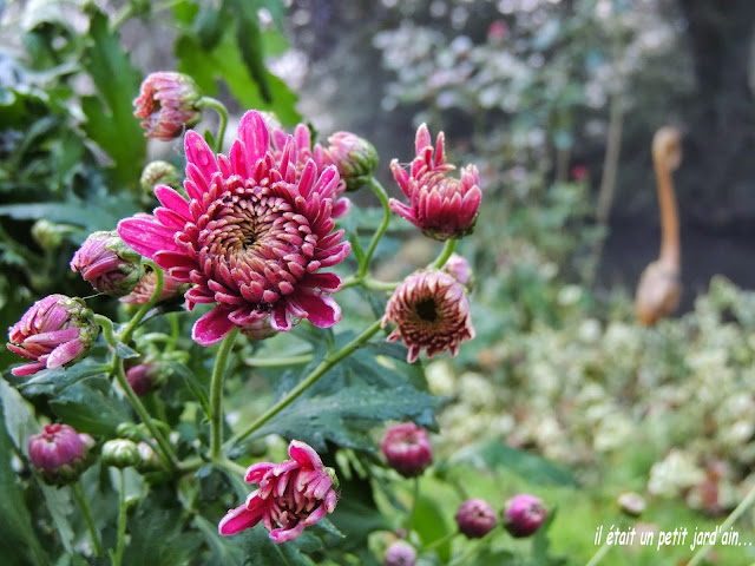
will need to grip the unopened flower bud at column 52, row 334, how wide is it
Measure in centimetres.
1.4
Which lies at the greater depth: the pink flower bud at column 286, row 495 or the green stem at column 307, row 382?
green stem
The unopened flower bud at column 52, row 334 — depth (centimetres)?
22.9
What's the straight distance from the pink flower bud at column 286, row 495 over to the unopened flower bud at column 52, row 334 (centimetres)?
5.8
Length of the unopened flower bud at column 52, row 334 (centimetres)?
2.1
